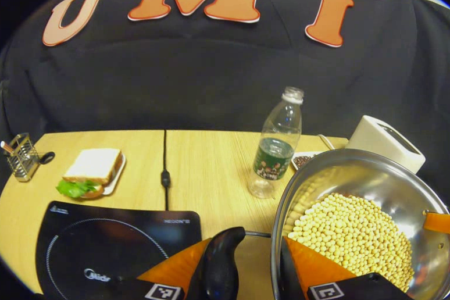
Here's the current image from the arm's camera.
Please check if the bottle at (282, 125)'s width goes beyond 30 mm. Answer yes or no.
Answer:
Yes
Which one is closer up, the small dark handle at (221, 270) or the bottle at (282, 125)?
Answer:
The small dark handle
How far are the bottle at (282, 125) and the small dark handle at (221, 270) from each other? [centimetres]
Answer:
19.6 cm
